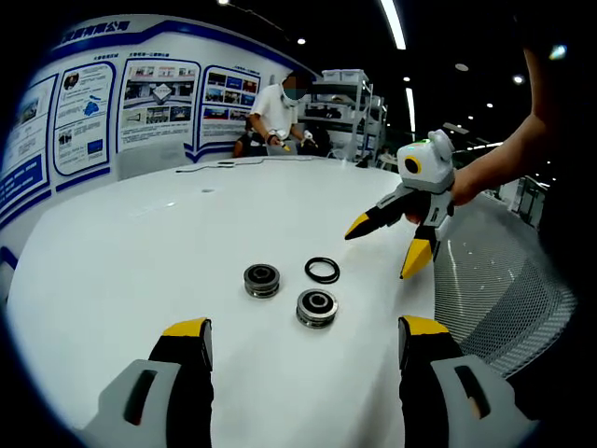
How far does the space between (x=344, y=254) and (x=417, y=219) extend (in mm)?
130

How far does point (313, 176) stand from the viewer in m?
0.861

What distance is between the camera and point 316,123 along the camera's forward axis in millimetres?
2566

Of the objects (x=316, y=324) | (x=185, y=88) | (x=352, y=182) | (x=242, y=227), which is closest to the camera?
(x=316, y=324)

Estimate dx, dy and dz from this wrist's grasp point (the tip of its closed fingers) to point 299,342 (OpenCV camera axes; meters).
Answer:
(-0.006, 0.047, 0.048)

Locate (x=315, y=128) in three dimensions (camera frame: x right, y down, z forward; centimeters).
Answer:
(18.9, -142.2, 253.5)

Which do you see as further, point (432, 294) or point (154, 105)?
point (154, 105)

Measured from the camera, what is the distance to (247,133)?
244.2 centimetres

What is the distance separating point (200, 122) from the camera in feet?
6.182

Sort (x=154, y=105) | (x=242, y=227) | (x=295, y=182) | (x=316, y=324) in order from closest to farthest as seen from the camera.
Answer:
(x=316, y=324), (x=242, y=227), (x=295, y=182), (x=154, y=105)

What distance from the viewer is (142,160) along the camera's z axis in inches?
44.50

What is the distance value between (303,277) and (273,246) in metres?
0.082

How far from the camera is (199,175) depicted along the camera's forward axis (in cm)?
71.8

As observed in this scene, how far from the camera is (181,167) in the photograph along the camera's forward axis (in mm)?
889

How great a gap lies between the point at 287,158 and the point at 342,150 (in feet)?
4.283

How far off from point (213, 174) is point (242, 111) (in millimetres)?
2122

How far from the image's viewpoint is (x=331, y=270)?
0.271 m

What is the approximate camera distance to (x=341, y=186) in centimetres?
75.6

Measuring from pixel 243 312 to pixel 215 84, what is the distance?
8.601ft

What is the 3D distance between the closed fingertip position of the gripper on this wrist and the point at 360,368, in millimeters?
85

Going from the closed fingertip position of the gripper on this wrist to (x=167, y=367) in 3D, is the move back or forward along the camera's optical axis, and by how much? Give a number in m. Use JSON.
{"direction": "back", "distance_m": 0.065}

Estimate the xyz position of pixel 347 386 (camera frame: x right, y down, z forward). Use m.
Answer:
(0.037, 0.130, 0.122)

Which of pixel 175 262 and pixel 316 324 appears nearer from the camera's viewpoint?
pixel 316 324

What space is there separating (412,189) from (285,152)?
1565mm

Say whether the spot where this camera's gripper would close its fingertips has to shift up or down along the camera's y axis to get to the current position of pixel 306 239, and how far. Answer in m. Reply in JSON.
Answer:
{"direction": "up", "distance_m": 0.041}

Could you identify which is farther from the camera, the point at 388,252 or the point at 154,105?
the point at 154,105

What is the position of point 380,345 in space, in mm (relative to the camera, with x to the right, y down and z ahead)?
(77, 116, 161)
